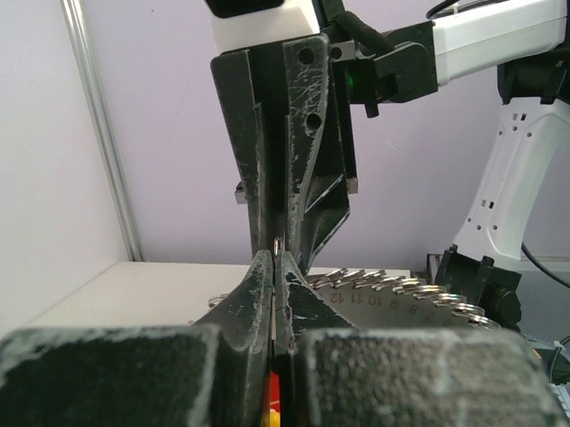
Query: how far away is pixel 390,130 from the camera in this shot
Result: approx. 0.748 metres
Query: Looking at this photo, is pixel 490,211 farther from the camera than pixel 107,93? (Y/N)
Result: N
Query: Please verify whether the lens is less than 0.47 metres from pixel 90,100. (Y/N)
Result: N
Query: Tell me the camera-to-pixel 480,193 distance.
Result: approx. 0.461 metres
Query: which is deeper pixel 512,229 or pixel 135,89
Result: pixel 135,89
